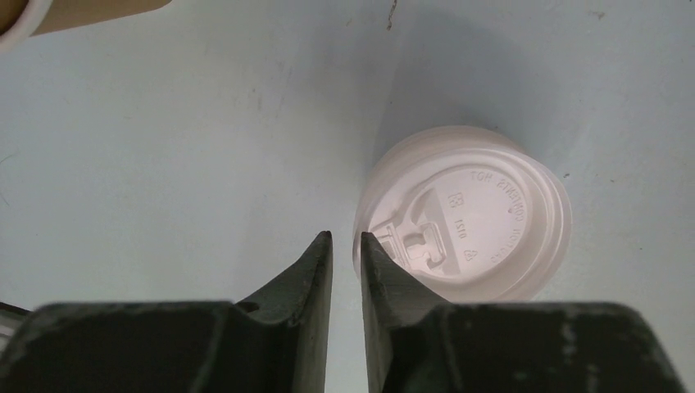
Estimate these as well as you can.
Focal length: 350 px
What distance separates the surface at x=243, y=230 from the camera?
[A] 0.226 m [B] 0.132 m
A
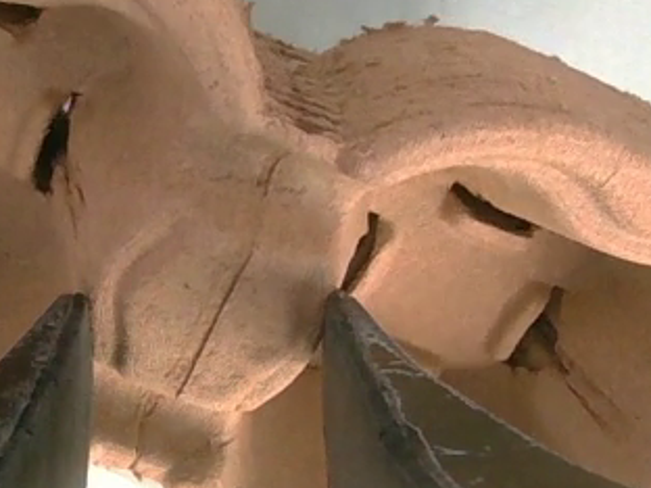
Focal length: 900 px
What distance separates the surface at x=414, y=420 from the camera?
[A] 0.093 m [B] 0.065 m
A
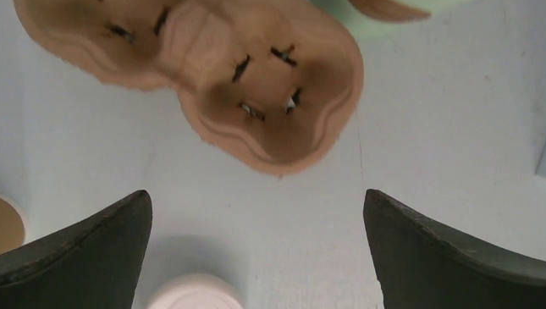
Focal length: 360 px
What distance separates the surface at x=229, y=290 from the camera?
[A] 0.599 m [B] 0.302 m [C] 1.189 m
B
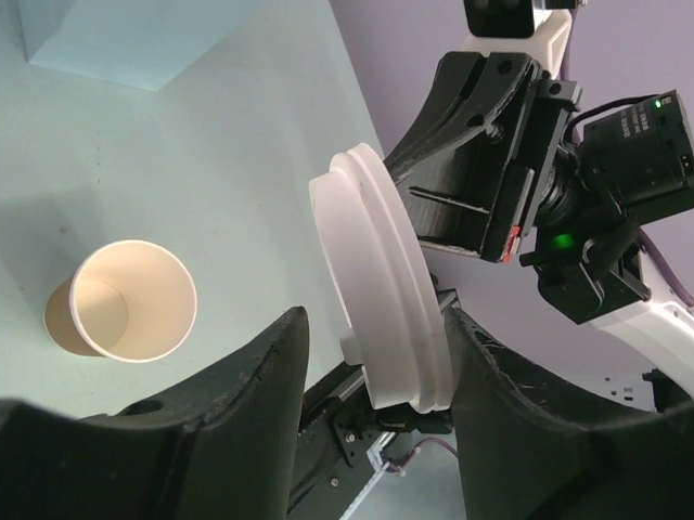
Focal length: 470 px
What distance separates the surface at x=450, y=236 from the camera?
[A] 0.234 m [B] 0.149 m
A
